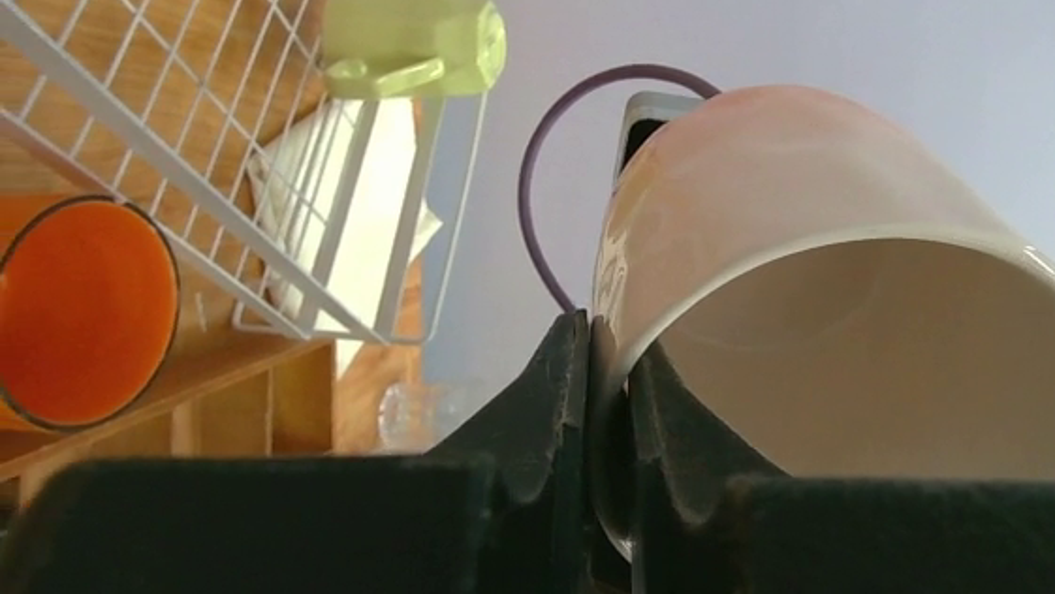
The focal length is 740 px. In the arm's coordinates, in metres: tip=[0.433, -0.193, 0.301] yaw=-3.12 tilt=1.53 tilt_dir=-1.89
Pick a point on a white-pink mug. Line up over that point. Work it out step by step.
White-pink mug: at (824, 284)
Where the gripper would land: (609, 334)
Gap right in the image ≈ 0.032 m
Gap up in the image ≈ 0.020 m
Image right, in the arm's axes = (cos(yaw), sin(yaw)) = (cos(-3.12), sin(-3.12)) = (-1.000, -0.022)
Image up, in the arm's axes = (-sin(yaw), cos(yaw)) = (0.022, -1.000)
Move = gap right · image right + gap up · image up = 0.032 · (-1.000, -0.022) + 0.020 · (0.022, -1.000) = (-0.032, -0.021) m
Target = tip + move = (0.433, -0.193) + (-0.032, -0.021) = (0.401, -0.214) m
Distance to move = √((-0.032)² + (-0.021)²) = 0.038 m
Lined up before the move (within 0.02 m)? 0.038 ≥ 0.02, so no
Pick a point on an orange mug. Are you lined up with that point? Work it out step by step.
Orange mug: at (89, 275)
Where the gripper would land: (609, 334)
Gap right in the image ≈ 0.123 m (measured in the arm's xy plane; from this camera angle, the point appears left of the landing spot)
Gap up in the image ≈ 0.055 m
Image right, in the arm's axes = (cos(yaw), sin(yaw)) = (cos(-3.12), sin(-3.12)) = (-1.000, -0.022)
Image up, in the arm's axes = (-sin(yaw), cos(yaw)) = (0.022, -1.000)
Move = gap right · image right + gap up · image up = 0.123 · (-1.000, -0.022) + 0.055 · (0.022, -1.000) = (-0.122, -0.058) m
Target = tip + move = (0.433, -0.193) + (-0.122, -0.058) = (0.311, -0.251) m
Distance to move = √((-0.122)² + (-0.058)²) = 0.135 m
Lined up (within 0.02 m)? 0.135 ≥ 0.02, so no
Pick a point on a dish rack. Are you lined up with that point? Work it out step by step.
Dish rack: at (160, 19)
Where the gripper would land: (609, 334)
Gap right in the image ≈ 0.167 m (measured in the arm's xy plane; from this camera angle, the point appears left of the landing spot)
Gap up in the image ≈ 0.222 m
Image right, in the arm's axes = (cos(yaw), sin(yaw)) = (cos(-3.12), sin(-3.12)) = (-1.000, -0.022)
Image up, in the arm's axes = (-sin(yaw), cos(yaw)) = (0.022, -1.000)
Move = gap right · image right + gap up · image up = 0.167 · (-1.000, -0.022) + 0.222 · (0.022, -1.000) = (-0.162, -0.226) m
Target = tip + move = (0.433, -0.193) + (-0.162, -0.226) = (0.271, -0.419) m
Distance to move = √((-0.162)² + (-0.226)²) = 0.278 m
Lined up (within 0.02 m)? 0.278 ≥ 0.02, so no
